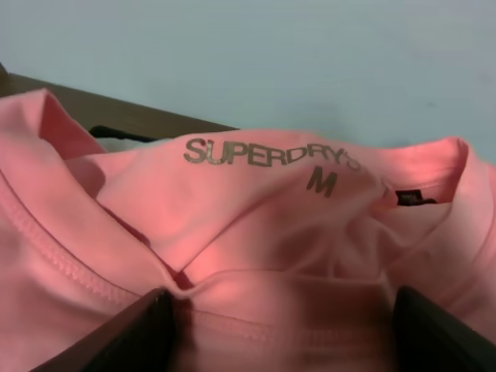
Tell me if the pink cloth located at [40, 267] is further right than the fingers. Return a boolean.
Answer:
False
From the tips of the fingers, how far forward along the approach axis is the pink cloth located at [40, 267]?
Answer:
About 1.0 cm
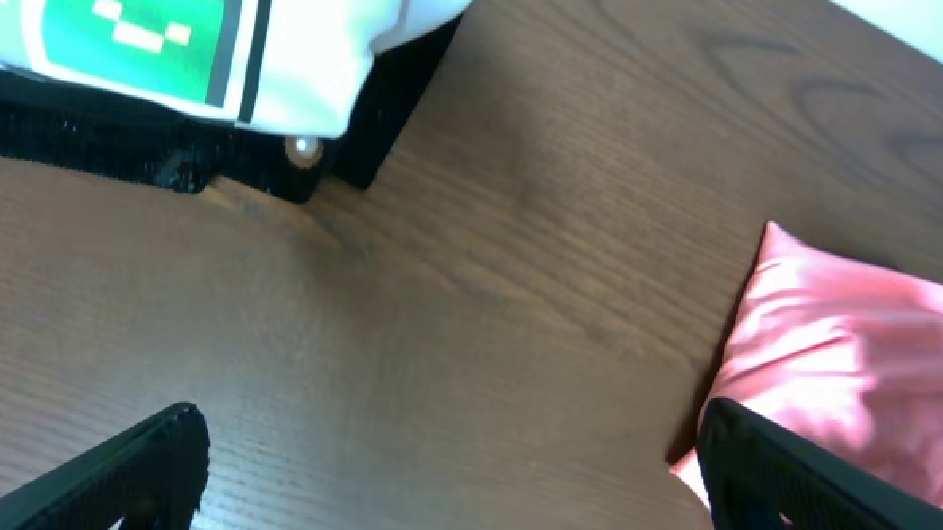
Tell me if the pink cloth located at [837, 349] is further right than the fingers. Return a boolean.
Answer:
True
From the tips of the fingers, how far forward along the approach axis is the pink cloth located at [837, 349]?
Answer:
About 22.3 cm
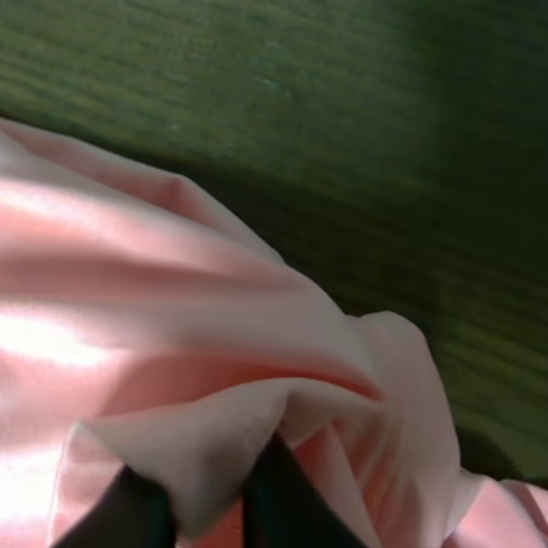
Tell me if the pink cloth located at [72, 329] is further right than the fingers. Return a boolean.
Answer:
False
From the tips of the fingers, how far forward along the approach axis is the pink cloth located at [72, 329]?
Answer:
About 3.8 cm
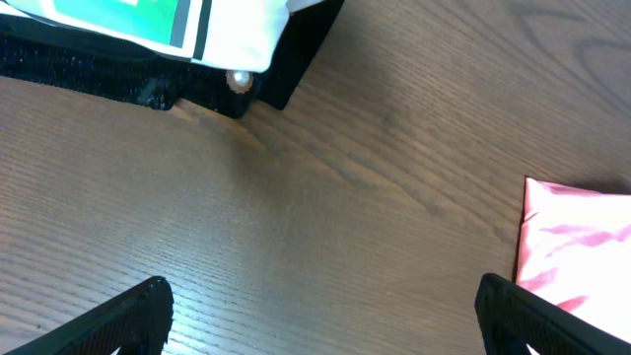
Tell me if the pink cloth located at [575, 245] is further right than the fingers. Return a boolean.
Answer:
True
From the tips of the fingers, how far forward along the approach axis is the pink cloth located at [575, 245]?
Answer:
About 20.1 cm
